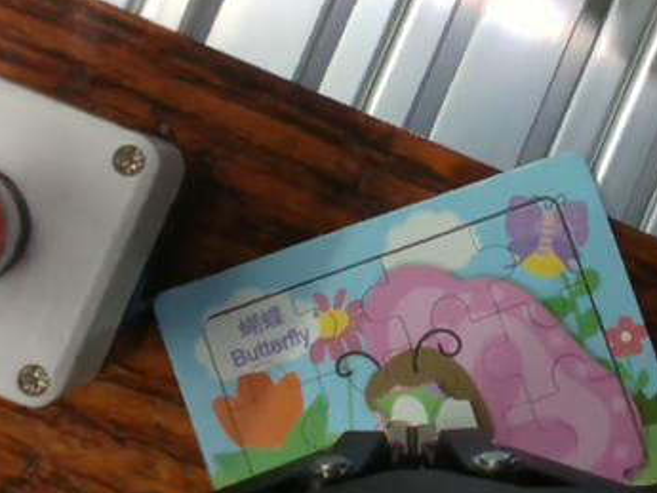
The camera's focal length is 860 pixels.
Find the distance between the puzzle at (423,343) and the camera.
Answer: 27.8 cm
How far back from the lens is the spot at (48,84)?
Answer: 28.7 cm
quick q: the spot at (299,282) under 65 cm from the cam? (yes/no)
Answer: yes
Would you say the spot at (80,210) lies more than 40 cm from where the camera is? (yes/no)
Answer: no
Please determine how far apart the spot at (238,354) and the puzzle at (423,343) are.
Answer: 5.9 cm
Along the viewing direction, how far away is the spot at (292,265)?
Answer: 28.0 cm
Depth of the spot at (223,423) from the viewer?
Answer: 28.3 cm
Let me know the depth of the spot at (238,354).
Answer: 28.2 cm
